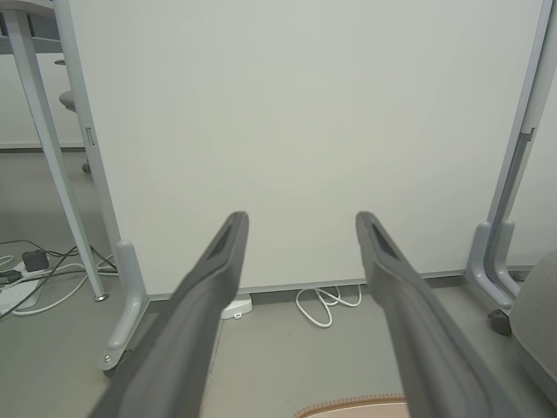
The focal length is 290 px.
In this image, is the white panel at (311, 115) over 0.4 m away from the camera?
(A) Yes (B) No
A

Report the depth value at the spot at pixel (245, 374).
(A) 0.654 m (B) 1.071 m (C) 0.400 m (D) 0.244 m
A

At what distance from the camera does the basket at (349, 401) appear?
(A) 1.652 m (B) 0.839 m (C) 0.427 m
C

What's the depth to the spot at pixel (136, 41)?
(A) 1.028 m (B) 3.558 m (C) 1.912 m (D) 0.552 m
D

